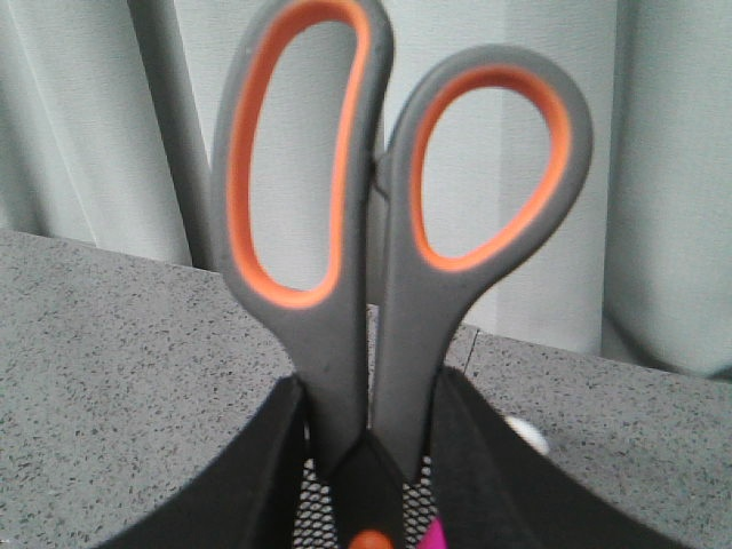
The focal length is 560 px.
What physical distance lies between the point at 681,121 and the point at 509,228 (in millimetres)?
231

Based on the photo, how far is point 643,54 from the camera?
0.897 ft

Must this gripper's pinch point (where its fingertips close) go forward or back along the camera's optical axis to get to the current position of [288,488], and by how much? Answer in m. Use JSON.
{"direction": "back", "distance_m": 0.031}

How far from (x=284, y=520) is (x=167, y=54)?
346 mm

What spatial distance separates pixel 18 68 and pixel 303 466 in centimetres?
45.3

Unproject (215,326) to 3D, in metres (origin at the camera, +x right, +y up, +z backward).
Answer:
(-0.095, -0.039, -0.344)

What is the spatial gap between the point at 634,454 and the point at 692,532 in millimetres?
40

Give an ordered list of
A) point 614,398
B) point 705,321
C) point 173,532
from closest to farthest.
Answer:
1. point 173,532
2. point 614,398
3. point 705,321

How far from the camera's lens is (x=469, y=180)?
29.5cm

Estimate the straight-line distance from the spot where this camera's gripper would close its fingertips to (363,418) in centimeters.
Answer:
1.3

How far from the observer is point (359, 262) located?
99 millimetres

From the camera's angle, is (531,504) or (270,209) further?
(270,209)

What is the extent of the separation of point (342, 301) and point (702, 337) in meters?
0.311

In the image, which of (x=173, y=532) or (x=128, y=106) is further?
(x=128, y=106)

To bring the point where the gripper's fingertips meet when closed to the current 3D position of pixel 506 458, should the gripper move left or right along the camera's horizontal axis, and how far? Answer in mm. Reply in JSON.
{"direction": "right", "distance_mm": 18}

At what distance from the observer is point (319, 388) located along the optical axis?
0.338ft

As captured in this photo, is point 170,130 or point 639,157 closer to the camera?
point 639,157

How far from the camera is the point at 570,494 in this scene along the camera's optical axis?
7.0 cm

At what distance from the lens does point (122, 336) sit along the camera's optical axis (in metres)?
0.336

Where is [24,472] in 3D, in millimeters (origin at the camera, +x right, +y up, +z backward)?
(-156, -95, -254)

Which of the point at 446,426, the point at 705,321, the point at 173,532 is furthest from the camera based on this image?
the point at 705,321

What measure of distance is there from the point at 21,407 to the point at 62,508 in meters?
0.075

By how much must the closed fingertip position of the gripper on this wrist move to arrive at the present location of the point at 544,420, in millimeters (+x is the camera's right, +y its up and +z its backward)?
(86, -47, -163)

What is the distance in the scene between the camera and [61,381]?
0.305 m

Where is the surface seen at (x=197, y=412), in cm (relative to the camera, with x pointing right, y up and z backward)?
(-8.8, -7.6, -28.5)

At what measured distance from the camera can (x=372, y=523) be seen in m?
0.109

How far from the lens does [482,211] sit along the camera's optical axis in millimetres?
300
